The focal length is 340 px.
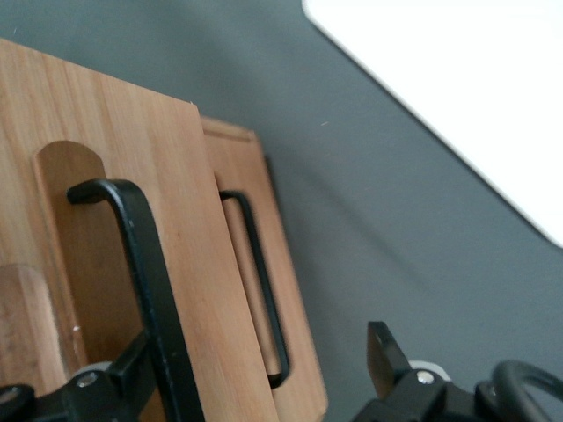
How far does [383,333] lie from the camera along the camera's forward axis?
0.125m

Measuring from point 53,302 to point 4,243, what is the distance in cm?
3.0

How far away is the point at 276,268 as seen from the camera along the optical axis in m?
0.373

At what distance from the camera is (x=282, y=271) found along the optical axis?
1.261 ft

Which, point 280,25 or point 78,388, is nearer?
point 78,388

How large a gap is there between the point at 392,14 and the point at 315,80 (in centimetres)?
9.9

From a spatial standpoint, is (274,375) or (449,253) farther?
(449,253)

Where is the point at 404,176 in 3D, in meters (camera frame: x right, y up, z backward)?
(0.122, 0.036, -0.347)

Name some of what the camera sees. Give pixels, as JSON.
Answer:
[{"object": "bottom drawer", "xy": [295, 352]}]

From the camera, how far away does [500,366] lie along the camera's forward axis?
9.2 cm

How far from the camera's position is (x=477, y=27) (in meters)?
0.307

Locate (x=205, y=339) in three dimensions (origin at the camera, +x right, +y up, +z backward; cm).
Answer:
(-4.7, -7.6, -19.9)

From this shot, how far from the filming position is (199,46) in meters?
0.437

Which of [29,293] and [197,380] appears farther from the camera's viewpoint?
[197,380]

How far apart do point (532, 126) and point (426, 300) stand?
19.0cm

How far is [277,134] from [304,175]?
0.194 feet

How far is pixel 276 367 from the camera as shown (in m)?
0.283

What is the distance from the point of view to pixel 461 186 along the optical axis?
0.325 metres
